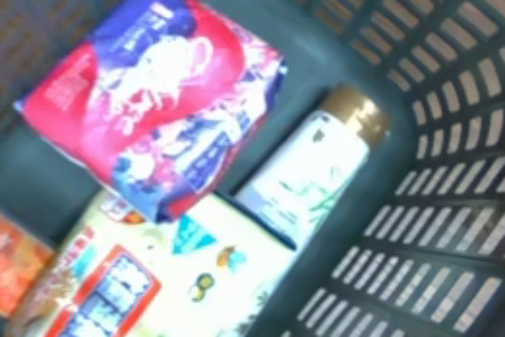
Q1. Would cropping away the right half of this picture keep the part of the snack bag at (151,105) in view?
A1. yes

Q2. Suppose the right side of the image were blacked out. Would the part of the snack bag at (151,105) be hidden?
A2. no

